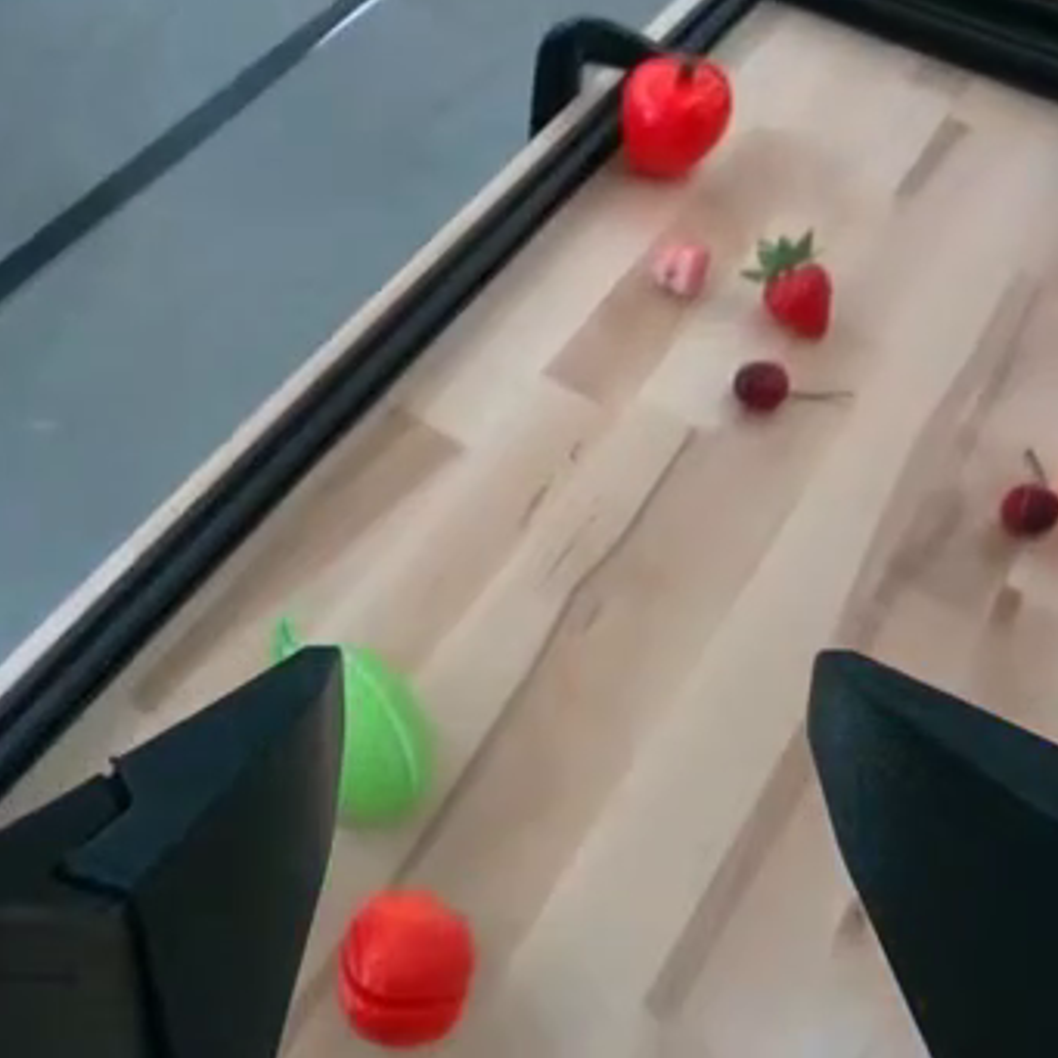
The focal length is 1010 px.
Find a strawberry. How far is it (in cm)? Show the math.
Location: (795, 277)
Endpoints: (771, 238), (813, 335)
Size in the image = √((813 − 771)² + (335 − 238)²) = 106 px
Physical size ≈ 5.0 cm
Distance from the camera = focal length × physical size / size in the image = 1010 × 5.0 / 106 = 47.6 cm
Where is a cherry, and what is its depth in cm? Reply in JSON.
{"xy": [1028, 510], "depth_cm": 41.2}
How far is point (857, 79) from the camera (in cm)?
58.7
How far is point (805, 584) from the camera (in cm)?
41.4
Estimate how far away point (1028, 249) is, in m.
0.514
